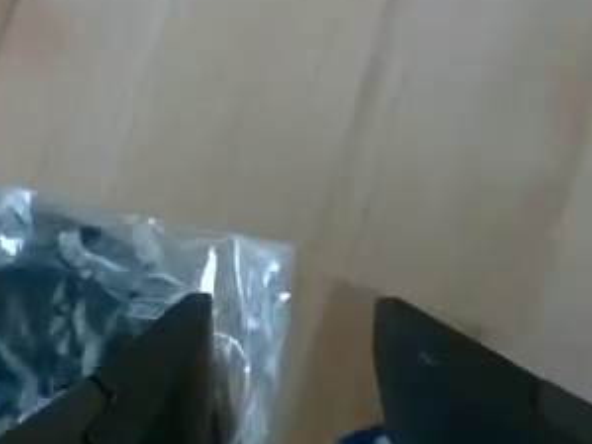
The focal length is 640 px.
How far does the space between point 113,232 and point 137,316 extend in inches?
0.72

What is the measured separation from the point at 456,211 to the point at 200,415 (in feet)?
0.219

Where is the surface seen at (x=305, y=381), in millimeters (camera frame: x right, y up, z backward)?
(2, -32, -131)

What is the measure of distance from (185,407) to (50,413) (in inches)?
0.79

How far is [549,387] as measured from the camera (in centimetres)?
7.6

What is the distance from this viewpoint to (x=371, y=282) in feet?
0.432

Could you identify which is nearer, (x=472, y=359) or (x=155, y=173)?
(x=472, y=359)

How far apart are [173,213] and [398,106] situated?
0.051m

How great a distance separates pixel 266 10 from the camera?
135 millimetres

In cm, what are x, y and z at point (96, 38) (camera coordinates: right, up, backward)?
(-4.4, 4.0, -13.6)

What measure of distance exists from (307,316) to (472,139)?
48 millimetres

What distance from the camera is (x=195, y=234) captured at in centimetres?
13.3

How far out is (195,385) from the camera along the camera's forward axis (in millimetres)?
86

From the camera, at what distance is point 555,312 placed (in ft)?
0.428

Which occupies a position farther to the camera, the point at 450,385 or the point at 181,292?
the point at 181,292

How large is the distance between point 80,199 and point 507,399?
9.6cm

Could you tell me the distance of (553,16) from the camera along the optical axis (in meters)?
0.133

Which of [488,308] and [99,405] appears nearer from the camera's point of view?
[99,405]

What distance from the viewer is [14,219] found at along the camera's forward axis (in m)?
0.133

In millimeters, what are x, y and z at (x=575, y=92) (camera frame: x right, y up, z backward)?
(55, 26, -132)

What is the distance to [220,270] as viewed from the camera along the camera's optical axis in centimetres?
13.1
